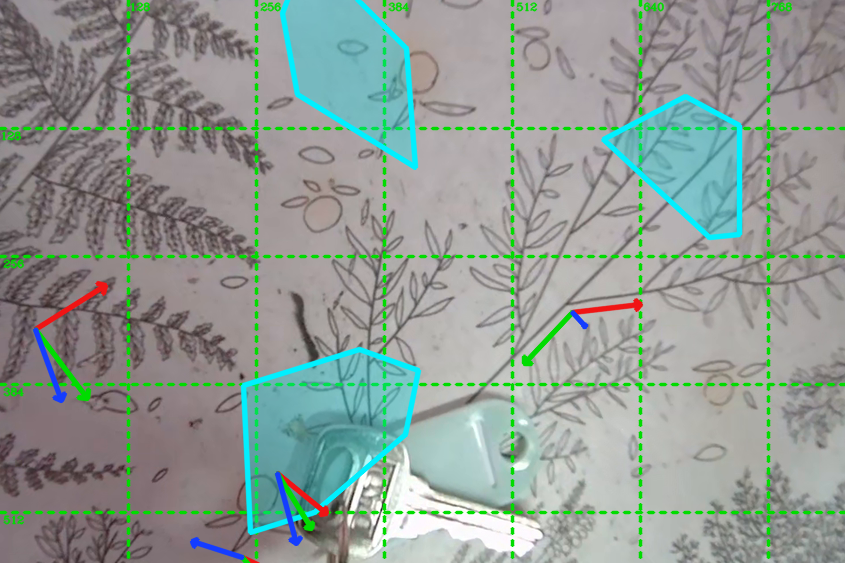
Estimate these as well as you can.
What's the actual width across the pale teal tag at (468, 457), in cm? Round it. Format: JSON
{"result_cm": 3}

